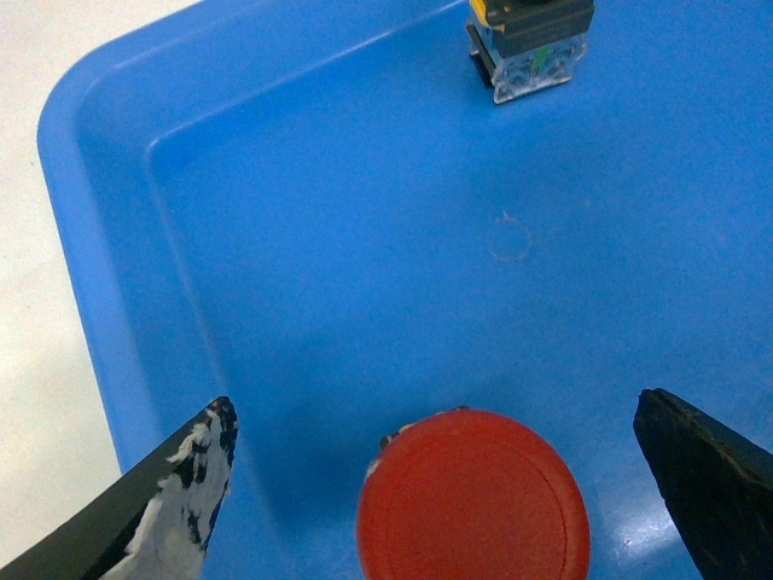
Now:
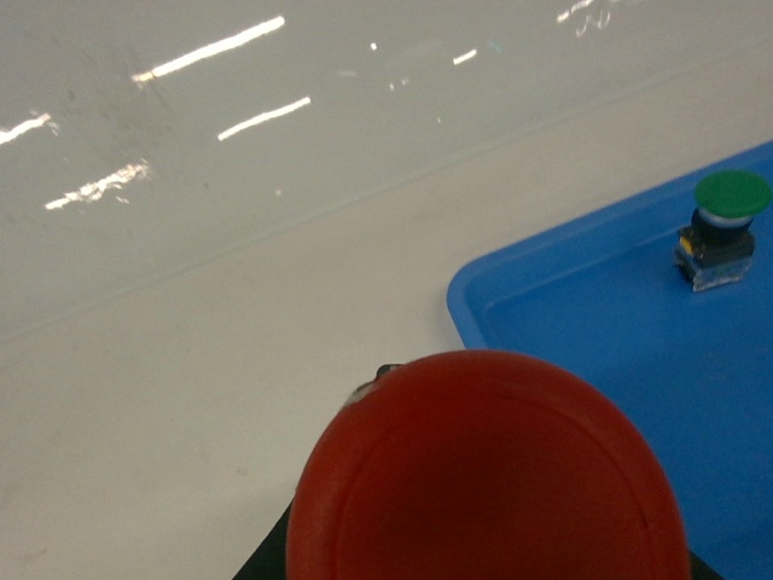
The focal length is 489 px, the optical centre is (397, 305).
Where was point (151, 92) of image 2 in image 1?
out of view
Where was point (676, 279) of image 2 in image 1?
[473, 86]
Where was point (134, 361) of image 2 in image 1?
out of view
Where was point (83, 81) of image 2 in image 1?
out of view
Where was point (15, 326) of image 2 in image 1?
out of view
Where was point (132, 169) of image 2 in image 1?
out of view
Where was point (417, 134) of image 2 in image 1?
out of view
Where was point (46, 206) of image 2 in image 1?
out of view
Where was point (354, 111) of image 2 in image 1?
out of view
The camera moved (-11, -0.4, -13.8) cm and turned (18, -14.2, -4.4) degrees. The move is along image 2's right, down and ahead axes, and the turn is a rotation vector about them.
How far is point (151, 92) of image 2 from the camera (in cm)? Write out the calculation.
Same point in image 1: out of view, so can't triangulate
Depth by eye ≈ 43.1 cm
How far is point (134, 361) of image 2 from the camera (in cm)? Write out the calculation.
Same point in image 1: out of view, so can't triangulate
Depth by eye ≈ 44.3 cm
